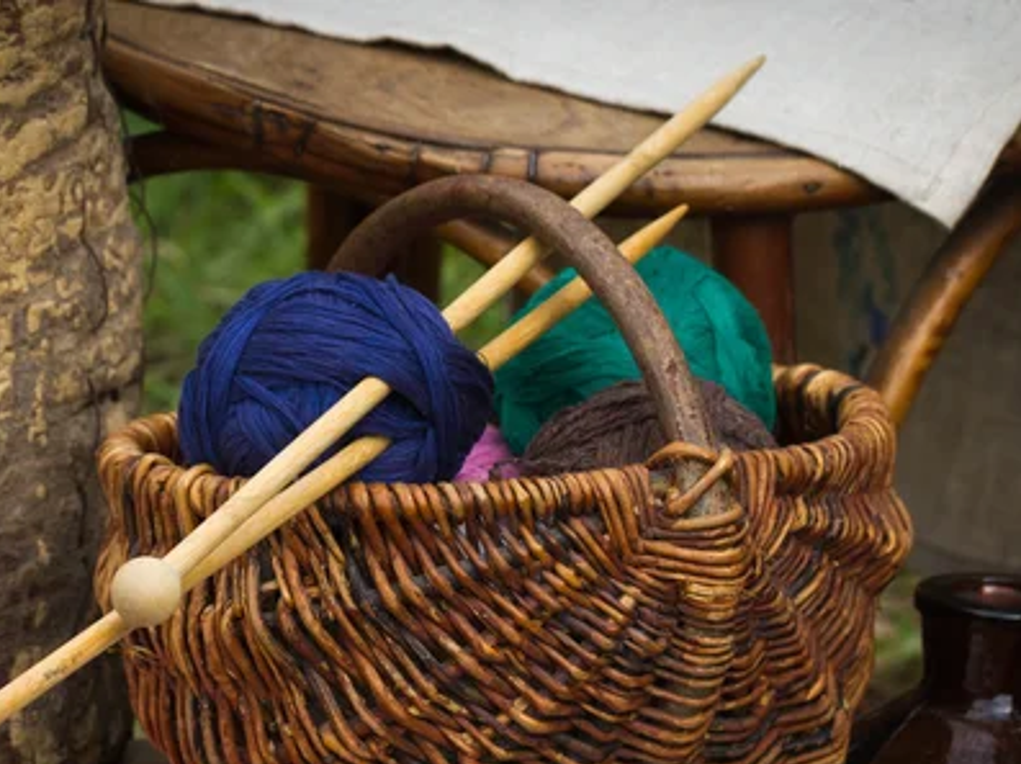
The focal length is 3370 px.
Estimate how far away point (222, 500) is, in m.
1.045
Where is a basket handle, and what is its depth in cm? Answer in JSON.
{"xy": [582, 258], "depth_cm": 107.9}
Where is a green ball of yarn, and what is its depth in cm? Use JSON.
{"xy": [610, 358], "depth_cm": 119.4}
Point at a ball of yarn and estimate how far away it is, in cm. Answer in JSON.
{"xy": [322, 366], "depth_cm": 106.3}
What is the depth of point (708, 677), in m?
1.050
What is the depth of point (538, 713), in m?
1.046
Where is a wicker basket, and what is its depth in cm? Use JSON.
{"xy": [523, 641], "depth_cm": 104.1}
